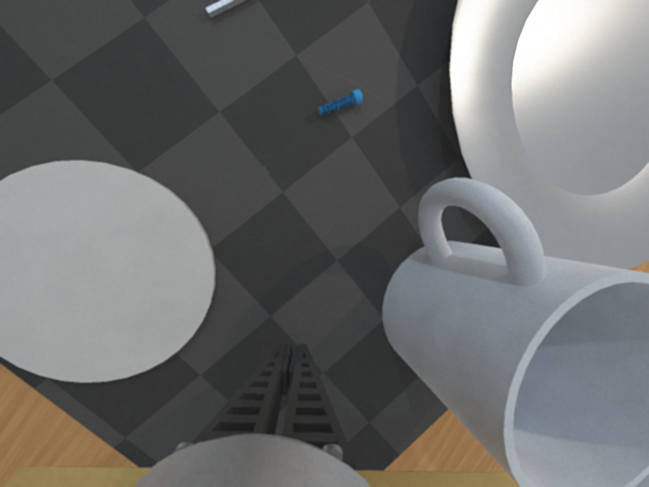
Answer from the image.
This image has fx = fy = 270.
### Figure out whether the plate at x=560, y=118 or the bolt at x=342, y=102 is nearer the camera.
Closer: the bolt

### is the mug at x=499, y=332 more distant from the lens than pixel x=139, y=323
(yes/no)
no

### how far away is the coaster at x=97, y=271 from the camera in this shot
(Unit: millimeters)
Roughly 112 millimeters.

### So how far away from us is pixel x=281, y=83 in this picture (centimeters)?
Looks like 12.2 centimeters.

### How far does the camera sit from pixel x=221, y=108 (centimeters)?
The depth is 11.8 centimeters.

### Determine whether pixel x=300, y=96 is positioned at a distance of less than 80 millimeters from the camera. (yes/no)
no

